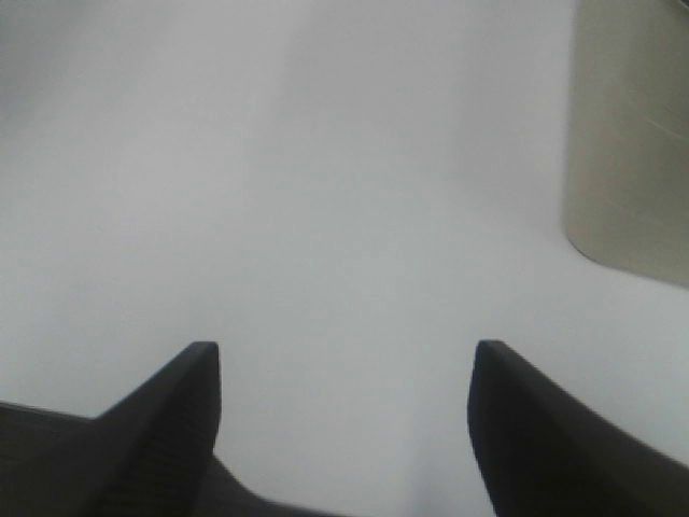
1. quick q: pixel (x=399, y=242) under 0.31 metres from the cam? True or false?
False.
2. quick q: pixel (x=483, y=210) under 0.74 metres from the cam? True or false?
True.
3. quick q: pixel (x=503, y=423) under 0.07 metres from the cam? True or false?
False.
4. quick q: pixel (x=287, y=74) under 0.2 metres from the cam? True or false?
False.
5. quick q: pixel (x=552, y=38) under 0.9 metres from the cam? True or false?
True.
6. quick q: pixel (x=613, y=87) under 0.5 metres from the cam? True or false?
True.
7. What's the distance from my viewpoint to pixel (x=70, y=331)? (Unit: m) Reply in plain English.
0.350 metres or so.
